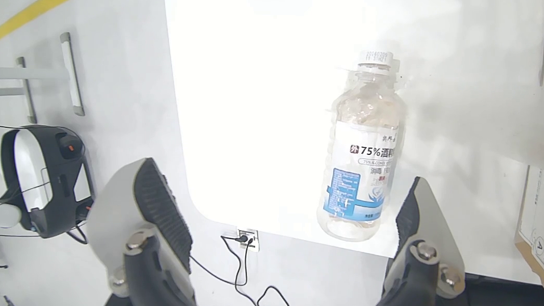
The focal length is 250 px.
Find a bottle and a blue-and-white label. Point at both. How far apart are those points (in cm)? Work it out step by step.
Bottle: at (368, 114), depth ≈ 21.2 cm
Blue-and-white label: at (363, 152), depth ≈ 21.9 cm
Offset in the image plane ≈ 3.3 cm
Depth offset = 21.9 - 21.2 = 0.7 cm
Straight-line distance = sqrt(offset in the image plane^2 + depth offset^2) = sqrt(3.3^2 + 0.7^2) = 3.4 cm
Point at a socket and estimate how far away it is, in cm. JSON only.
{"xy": [252, 245], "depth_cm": 114.3}
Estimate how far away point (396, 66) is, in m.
0.243
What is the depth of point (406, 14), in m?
0.228
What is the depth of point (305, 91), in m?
0.286
